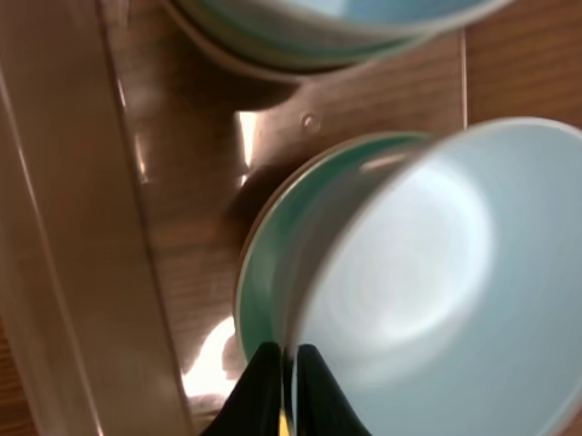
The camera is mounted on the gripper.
Query: Quick one: depth of pixel (6, 273)?
Result: About 170 mm
Query: How far away does pixel (197, 284) sit from the point where this was shot?
Result: About 188 mm
Query: depth check: pixel (399, 109) beyond pixel (26, 126)? Yes or no?
Result: Yes
Query: Looking at this photo, what's the depth of pixel (317, 102)?
Result: About 181 mm
Query: Say the depth of pixel (149, 107).
Result: About 168 mm
Query: Is pixel (18, 27) more distant from the camera than 70 mm? Yes or no?
Result: Yes
Query: How far is pixel (6, 273) from pixel (399, 109)?
Result: About 193 mm
